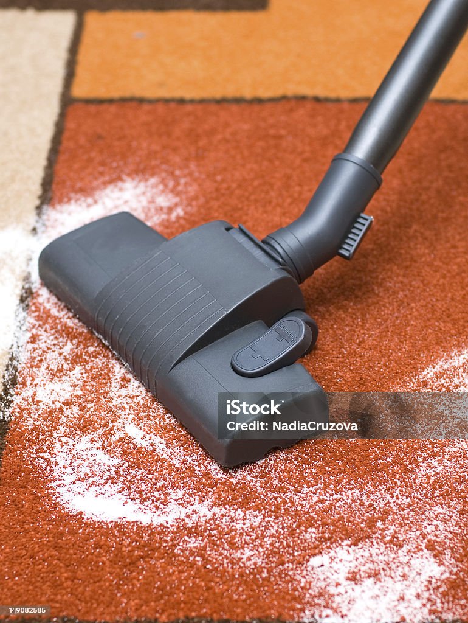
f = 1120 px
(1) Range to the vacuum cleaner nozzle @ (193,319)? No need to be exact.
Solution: Relative to the camera, the vacuum cleaner nozzle @ (193,319) sits at a depth of 851 millimeters.
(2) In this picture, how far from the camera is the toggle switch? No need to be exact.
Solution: The camera is separated from the toggle switch by 844 millimeters.
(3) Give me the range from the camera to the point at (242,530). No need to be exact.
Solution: The estimated depth of the point at (242,530) from the camera is 805 millimeters.
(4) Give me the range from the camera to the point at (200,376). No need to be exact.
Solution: The point at (200,376) sits 830 millimeters from the camera.
